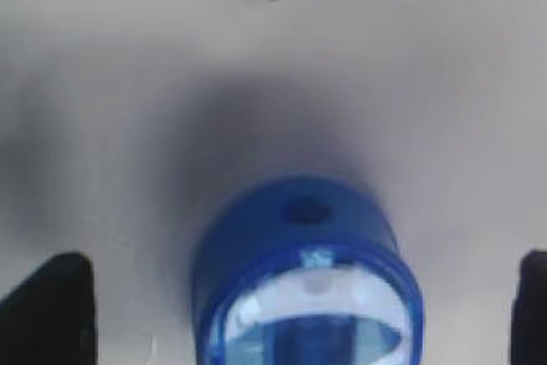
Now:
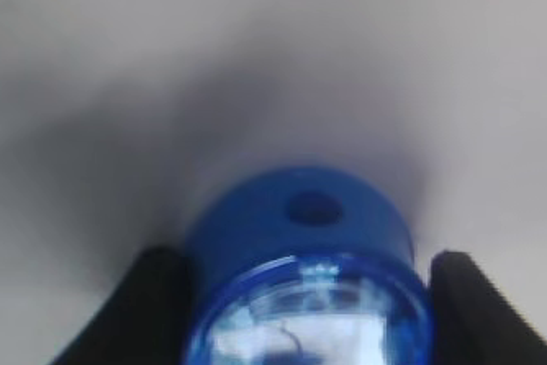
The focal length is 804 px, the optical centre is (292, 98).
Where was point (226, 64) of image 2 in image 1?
[232, 97]
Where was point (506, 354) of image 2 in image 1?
on the gripper
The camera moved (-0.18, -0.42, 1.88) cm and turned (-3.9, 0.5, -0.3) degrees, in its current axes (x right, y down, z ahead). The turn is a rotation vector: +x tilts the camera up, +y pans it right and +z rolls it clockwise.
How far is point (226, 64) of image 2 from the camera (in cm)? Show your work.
Same point in image 1: (232, 97)
Lens distortion: small
Without the rotation = (232, 97) rotated by (3.9, -0.5, 0.3) degrees = (225, 42)
Shift in y = 42 - 64 = -22 px
Pixels from centre = 42 - 98 = -56 px
Depth = (focal length × move down - pixels from centre × move ahead) / shift = (804 × (-0.42) - (-56) × 1.88) / (-22) = (-337.68 - (-105.28)) / (-22) = -232.4 / (-22) = 10.6 cm
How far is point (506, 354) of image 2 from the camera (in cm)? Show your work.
Same point in image 1: it moves with the camera, so can't triangulate
Depth ≈ 8.8 cm
